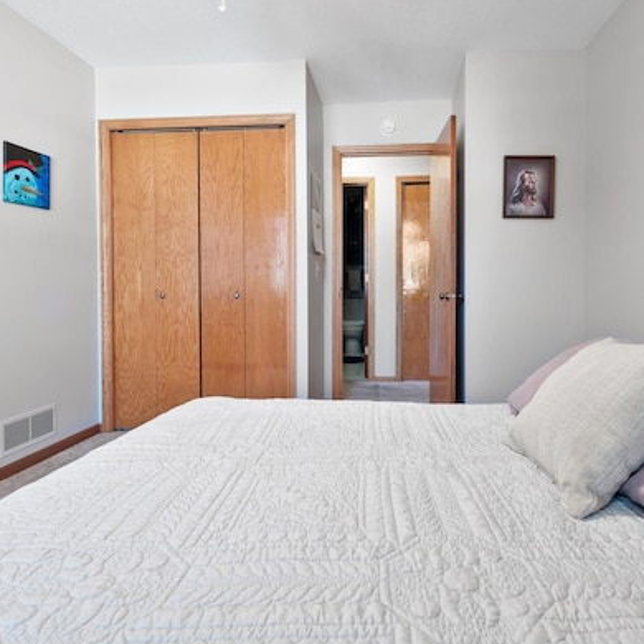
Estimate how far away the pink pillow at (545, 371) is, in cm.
138.4
